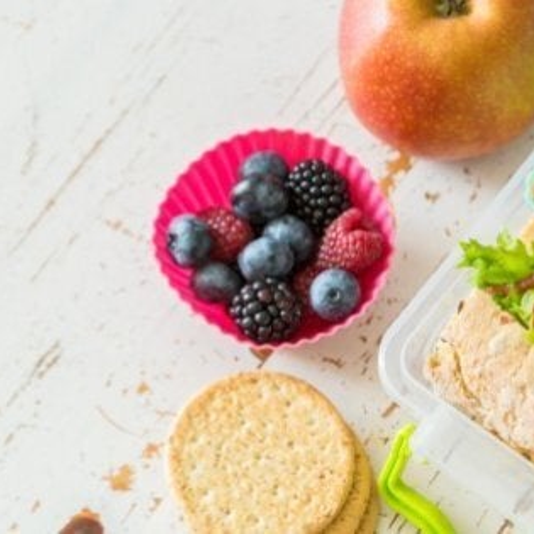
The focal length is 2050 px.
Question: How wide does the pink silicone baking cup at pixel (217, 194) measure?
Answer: about 7.3 centimetres

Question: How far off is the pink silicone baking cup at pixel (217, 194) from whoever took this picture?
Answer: about 69.8 centimetres

